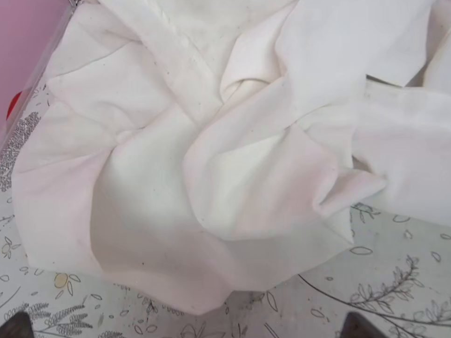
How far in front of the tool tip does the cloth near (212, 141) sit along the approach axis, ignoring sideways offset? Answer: About 0.092 metres.
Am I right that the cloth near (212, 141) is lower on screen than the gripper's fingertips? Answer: No.
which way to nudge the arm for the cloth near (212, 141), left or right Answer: Hmm, right.
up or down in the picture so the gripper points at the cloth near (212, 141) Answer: Should be up.
